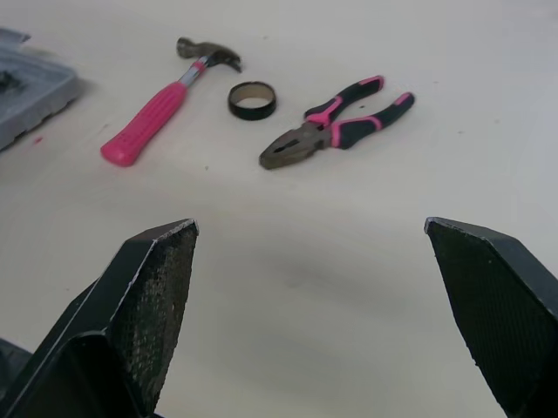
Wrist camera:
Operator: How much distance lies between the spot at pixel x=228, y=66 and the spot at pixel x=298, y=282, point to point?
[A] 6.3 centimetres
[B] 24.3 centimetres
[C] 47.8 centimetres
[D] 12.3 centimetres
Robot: [B] 24.3 centimetres
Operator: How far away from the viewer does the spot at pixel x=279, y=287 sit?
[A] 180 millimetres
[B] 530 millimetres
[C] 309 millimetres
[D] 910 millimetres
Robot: [A] 180 millimetres
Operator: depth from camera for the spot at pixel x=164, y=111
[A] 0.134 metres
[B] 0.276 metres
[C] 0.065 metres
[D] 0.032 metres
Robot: [B] 0.276 metres
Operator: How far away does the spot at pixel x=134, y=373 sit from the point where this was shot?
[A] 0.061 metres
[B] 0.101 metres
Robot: [A] 0.061 metres
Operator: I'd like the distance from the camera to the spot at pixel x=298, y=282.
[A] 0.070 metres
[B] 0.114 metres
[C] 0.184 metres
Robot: [C] 0.184 metres
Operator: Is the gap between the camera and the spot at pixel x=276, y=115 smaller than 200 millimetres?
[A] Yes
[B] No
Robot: [B] No
